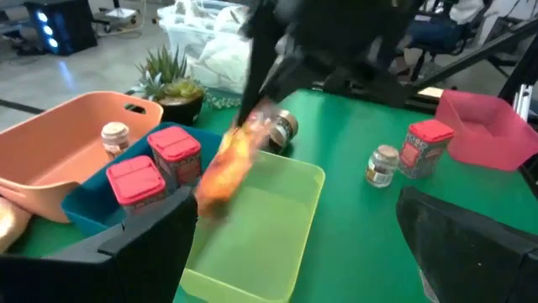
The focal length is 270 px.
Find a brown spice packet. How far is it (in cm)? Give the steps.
Location: (231, 160)
Opposite edges: (201, 215), (259, 113)
Apparent span = √((259 − 201)² + (215 − 113)²) = 117 px
Physical span ≈ 9.7 cm
Distance from the camera = focal length × physical span / apparent span = 270 × 9.7 / 117 = 22.4 cm
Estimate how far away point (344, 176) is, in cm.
44.8
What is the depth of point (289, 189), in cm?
38.8
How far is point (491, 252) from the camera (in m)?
0.07
